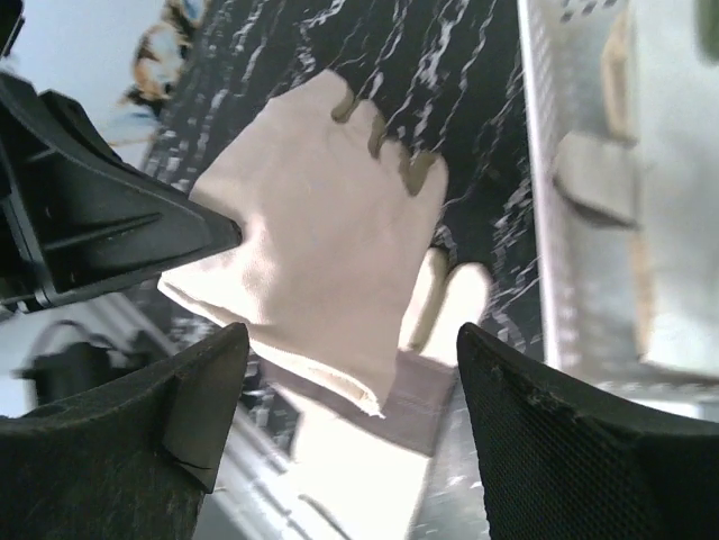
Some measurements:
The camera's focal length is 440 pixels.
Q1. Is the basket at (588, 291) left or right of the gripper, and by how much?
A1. Right by 16.2 cm.

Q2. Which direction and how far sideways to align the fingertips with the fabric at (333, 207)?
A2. Left by 1.2 cm.

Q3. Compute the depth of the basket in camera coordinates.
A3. 30.7 cm.

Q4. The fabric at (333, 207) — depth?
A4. 22.3 cm.

